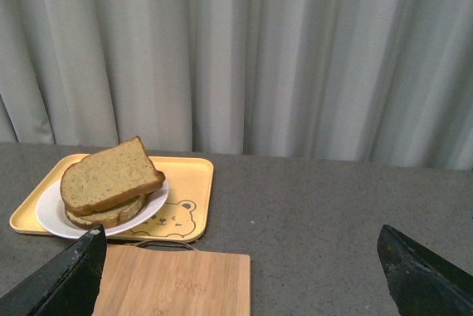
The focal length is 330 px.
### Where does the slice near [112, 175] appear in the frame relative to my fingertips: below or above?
above

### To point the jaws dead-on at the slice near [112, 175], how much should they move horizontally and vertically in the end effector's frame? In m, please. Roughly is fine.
left: 0.15, then down: 0.20

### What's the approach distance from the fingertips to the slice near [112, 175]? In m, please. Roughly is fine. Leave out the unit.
0.34

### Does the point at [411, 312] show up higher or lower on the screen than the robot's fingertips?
lower

